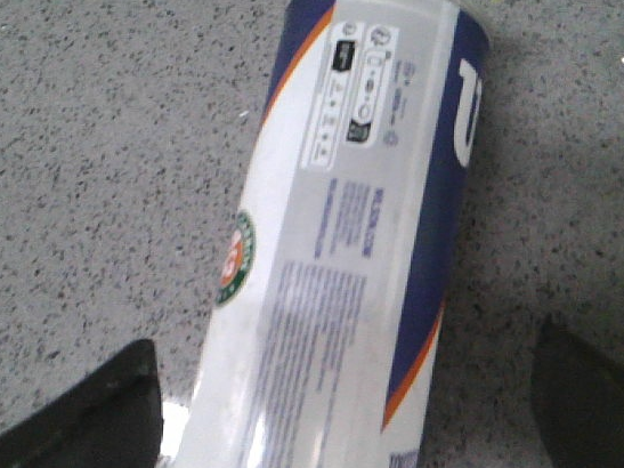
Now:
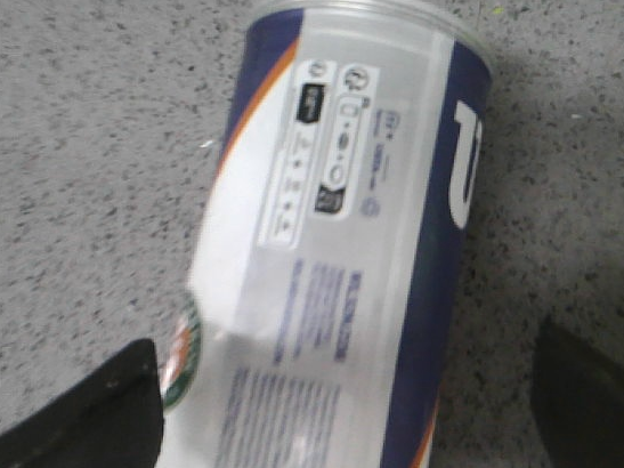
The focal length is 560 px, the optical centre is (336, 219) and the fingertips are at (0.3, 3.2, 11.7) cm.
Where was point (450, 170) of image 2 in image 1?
[454, 115]
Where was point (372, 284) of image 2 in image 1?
[392, 199]
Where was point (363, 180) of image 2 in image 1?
[385, 117]
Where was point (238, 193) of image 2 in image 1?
[284, 130]
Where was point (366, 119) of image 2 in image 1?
[388, 68]
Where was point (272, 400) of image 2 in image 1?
[313, 284]
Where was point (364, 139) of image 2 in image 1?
[386, 84]
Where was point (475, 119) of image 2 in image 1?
[475, 76]
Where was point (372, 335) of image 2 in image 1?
[391, 238]
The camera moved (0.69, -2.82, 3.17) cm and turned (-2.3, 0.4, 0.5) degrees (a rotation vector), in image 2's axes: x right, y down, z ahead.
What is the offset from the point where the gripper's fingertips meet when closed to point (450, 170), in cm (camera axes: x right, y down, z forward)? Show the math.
Same point in image 1: (454, 115)
Lens distortion: small
With the camera's turn undone = (454, 115) rotated by (2.3, -0.4, -0.5) degrees = (450, 91)
Parallax in y = 91 - 170 = -79 px
Pixels from centre = 91 - 219 = -128 px
Depth = (focal length * move down - pixels from centre * move ahead) / parallax = (560 * (-2.82) - (-128) * 3.17) / (-79) = (-1579.2 - (-405.76)) / (-79) = -1173.44 / (-79) = 14.9 cm
Right of the camera = (x - centre x) * depth / focal length = (450 - 336) * 14.9 / 560 = 3.0 cm
Down from the camera = (y - centre y) * depth / focal length = (170 - 219) * 14.9 / 560 = -1.3 cm
Offset = (right, down, depth) - fingertips = (3.0, -1.3, 14.9) - (0.3, 3.2, 11.7) = (2.7, -4.5, 3.2) cm
Between the fingers? no
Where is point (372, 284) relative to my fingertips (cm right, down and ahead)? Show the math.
Same point in image 1: (392, 199)
Lens distortion: small
With the camera's turn undone = (392, 199) rotated by (2.3, -0.4, -0.5) degrees = (388, 176)
Parallax in y = 176 - 284 = -108 px
Pixels from centre = 176 - 219 = -43 px
Depth = (focal length * move down - pixels from centre * move ahead) / parallax = (560 * (-2.82) - (-43) * 3.17) / (-108) = (-1579.2 - (-136.31)) / (-108) = -1442.89 / (-108) = 13.4 cm
Right of the camera = (x - centre x) * depth / focal length = (372 - 336) * 13.4 / 560 = 0.9 cm
Down from the camera = (y - centre y) * depth / focal length = (284 - 219) * 13.4 / 560 = 1.6 cm
Offset = (right, down, depth) - fingertips = (0.9, 1.6, 13.4) - (0.3, 3.2, 11.7) = (0.6, -1.6, 1.7) cm
Between the fingers? no
